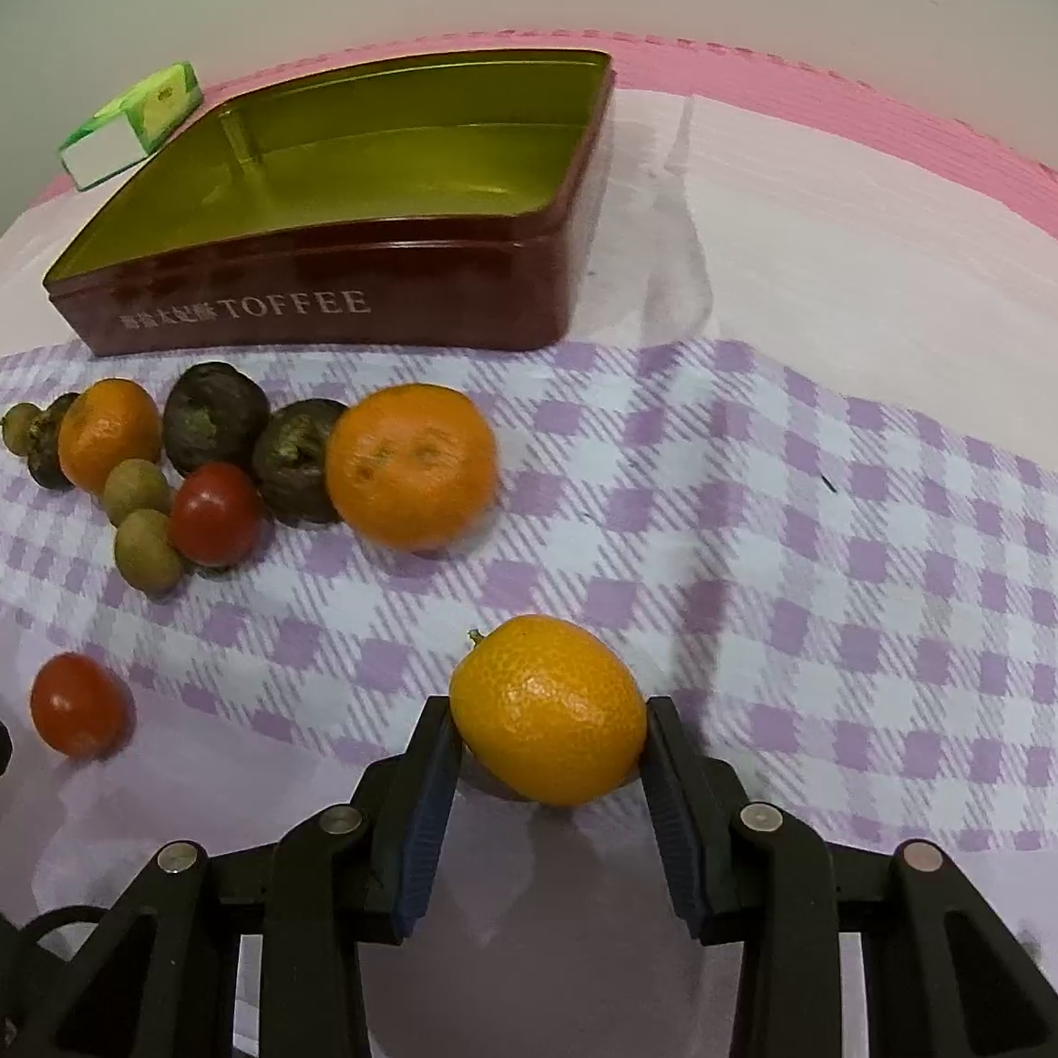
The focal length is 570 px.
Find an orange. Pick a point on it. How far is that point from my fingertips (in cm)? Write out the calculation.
Where the fingertips would meet: at (561, 720), depth ≈ 12.9 cm
Orange: at (548, 708), depth ≈ 9.9 cm
Ahead = object depth - fingertip depth = 9.9 - 12.9 = -3.0 cm
Right of the fingertips ≈ -0.3 cm
Down from the fingertips ≈ -1.1 cm
Distance = √(ahead² + right² + down²) = √((-3.0)² + (-0.3)² + (-1.1)²) = 3.2 cm
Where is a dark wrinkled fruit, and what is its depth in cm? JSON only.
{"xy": [219, 412], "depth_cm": 14.0}
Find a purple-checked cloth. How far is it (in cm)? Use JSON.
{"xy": [922, 634], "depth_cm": 13.9}
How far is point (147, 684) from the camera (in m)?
0.134
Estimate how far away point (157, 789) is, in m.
0.123
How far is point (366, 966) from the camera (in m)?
0.108
